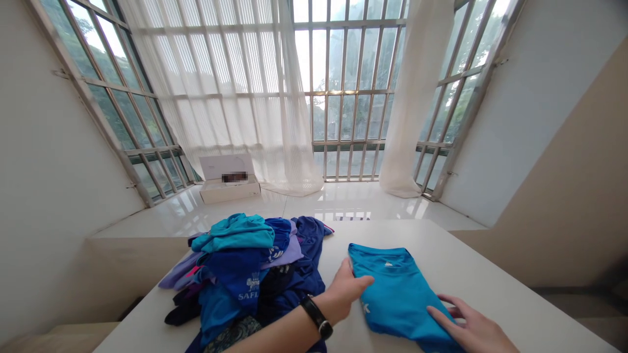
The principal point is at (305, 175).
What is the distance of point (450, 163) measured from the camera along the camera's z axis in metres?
0.805

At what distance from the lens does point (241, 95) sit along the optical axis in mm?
981

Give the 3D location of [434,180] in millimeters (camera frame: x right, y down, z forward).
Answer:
(789, 38, 932)

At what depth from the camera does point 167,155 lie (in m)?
1.128

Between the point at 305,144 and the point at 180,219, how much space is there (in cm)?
129.7

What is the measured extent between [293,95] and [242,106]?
351 millimetres

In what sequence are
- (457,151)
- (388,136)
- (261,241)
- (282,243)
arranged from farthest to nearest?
(388,136) > (457,151) > (282,243) > (261,241)

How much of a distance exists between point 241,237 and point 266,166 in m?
0.875

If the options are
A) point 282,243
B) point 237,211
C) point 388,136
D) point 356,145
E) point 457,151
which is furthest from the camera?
point 237,211

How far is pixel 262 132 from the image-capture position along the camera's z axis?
1.069m

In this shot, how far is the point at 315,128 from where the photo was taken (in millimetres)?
1150

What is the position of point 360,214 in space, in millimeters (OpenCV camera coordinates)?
(534, 498, 1477)

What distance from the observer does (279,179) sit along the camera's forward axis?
3.885 feet

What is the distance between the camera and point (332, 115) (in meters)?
1.087

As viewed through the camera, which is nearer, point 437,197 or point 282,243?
point 282,243

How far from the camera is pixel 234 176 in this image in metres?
1.184

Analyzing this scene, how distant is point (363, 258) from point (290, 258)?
20.5 cm

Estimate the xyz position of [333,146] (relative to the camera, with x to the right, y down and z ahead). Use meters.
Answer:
(0.213, -0.292, 1.170)

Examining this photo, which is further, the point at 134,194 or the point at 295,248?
the point at 134,194

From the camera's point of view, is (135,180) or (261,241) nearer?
(261,241)

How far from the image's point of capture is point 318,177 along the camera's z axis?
1.177m

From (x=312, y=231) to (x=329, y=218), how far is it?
1.022m

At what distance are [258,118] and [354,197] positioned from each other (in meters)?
1.141
